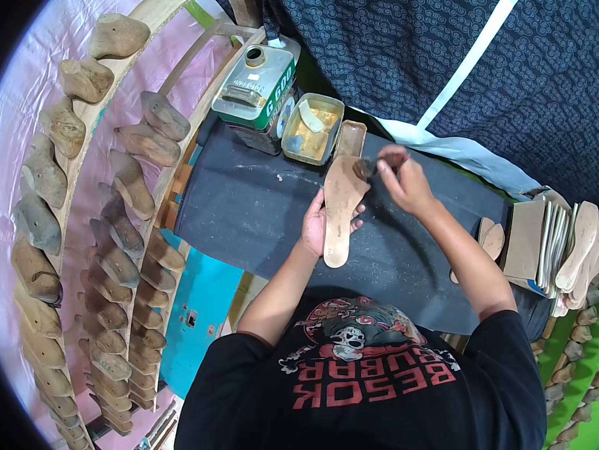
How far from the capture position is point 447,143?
652 millimetres

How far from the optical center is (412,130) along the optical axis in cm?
62.0

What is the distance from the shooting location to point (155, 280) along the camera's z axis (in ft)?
1.799

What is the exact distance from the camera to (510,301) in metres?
0.247

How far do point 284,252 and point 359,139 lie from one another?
348 millimetres

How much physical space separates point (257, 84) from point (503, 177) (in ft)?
3.176

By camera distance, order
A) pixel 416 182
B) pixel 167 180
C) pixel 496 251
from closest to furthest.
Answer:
pixel 416 182 < pixel 167 180 < pixel 496 251

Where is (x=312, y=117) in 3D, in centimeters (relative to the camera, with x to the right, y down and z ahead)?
(2.8, -28.4, 56.3)

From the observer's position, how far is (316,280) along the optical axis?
558 mm

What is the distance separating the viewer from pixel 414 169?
327mm

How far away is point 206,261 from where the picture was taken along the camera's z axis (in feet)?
2.812

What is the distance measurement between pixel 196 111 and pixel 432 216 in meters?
0.524

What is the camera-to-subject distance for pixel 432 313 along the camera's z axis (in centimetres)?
51.7

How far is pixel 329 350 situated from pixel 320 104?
22.25 inches

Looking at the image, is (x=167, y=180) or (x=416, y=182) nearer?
(x=416, y=182)

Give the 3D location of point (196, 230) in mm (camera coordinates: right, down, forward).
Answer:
(-284, 16, 592)

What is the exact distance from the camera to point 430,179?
1.781ft

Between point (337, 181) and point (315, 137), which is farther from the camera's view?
point (315, 137)

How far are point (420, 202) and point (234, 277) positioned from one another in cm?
70.9

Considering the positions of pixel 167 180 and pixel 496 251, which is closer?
pixel 167 180

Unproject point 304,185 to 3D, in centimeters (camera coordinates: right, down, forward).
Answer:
(1.1, -10.5, 60.7)

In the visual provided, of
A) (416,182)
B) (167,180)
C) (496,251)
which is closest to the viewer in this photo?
(416,182)

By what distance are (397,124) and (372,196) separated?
0.832 feet
